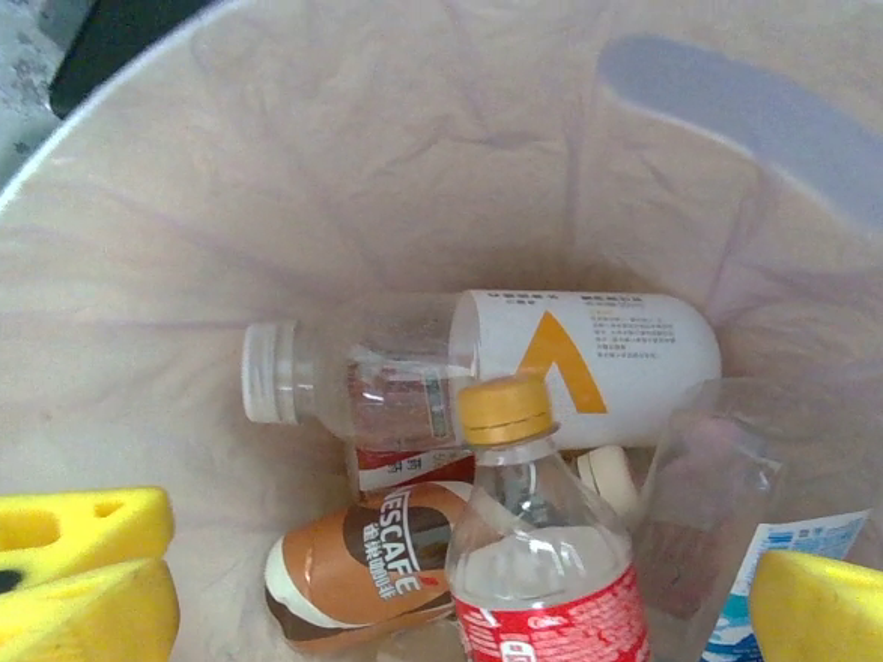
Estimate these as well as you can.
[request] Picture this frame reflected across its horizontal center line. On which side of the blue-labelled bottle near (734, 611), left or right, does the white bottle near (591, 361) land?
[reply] Left.
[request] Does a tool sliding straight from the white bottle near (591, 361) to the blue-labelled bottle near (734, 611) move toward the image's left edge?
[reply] No.
